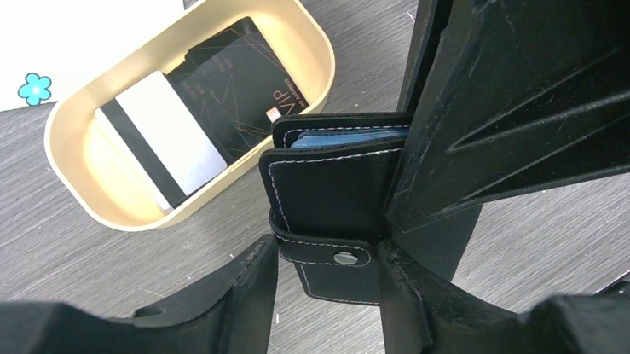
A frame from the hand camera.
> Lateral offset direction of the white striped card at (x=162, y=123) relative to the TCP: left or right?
left
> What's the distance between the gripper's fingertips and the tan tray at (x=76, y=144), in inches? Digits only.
8.1
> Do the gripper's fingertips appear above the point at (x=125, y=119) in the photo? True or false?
false
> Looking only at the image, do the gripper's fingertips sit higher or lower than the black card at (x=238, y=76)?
lower
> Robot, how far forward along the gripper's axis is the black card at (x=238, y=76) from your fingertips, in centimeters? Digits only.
15.9
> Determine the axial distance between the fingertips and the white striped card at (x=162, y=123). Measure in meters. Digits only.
0.124
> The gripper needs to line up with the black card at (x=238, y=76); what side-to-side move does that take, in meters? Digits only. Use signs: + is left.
0.065
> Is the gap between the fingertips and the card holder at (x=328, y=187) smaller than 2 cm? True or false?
false
